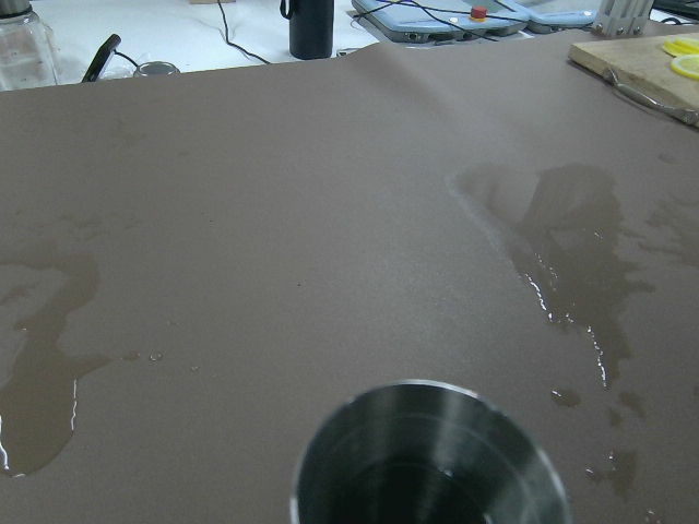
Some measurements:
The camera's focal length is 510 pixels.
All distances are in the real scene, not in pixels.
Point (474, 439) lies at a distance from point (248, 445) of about 13.4cm.
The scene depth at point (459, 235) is 33.2cm.
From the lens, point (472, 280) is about 30.1cm away.
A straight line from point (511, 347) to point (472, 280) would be 5.2cm long.
